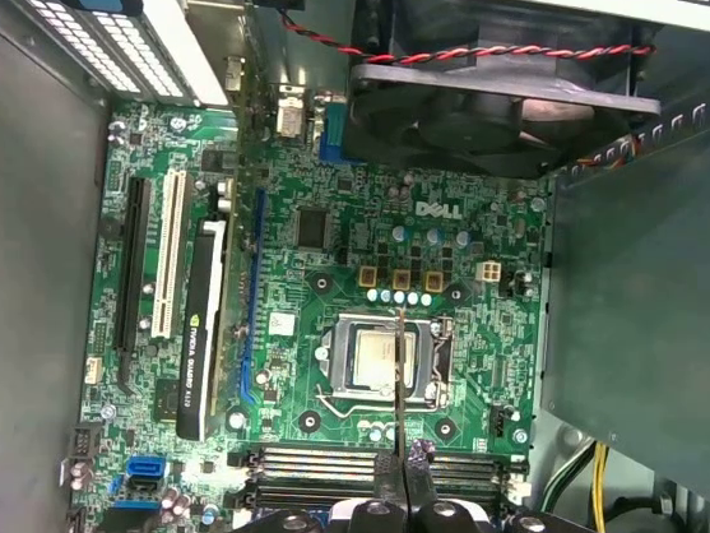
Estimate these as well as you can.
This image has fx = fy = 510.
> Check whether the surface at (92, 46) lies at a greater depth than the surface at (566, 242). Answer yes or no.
No.
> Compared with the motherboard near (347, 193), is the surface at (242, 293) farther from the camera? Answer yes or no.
No.
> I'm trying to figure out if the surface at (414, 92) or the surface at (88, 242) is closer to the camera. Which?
The surface at (414, 92) is nearer.
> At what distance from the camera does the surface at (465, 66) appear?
Maybe 140mm.
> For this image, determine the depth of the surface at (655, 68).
It's about 185mm away.
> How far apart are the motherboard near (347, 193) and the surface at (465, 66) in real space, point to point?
Roughly 147mm in a straight line.
